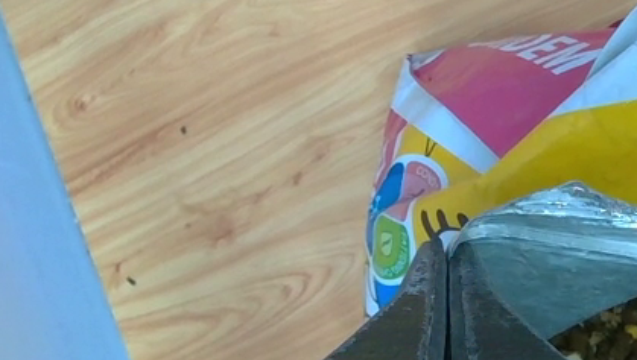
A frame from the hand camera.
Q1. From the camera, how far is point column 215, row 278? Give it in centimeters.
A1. 48.9 centimeters

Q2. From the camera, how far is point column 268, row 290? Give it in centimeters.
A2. 47.2 centimeters

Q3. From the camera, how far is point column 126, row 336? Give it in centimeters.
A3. 52.2 centimeters

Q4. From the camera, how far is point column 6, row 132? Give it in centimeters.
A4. 56.4 centimeters

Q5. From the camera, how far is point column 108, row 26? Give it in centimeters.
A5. 51.5 centimeters

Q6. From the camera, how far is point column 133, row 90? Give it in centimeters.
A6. 50.9 centimeters

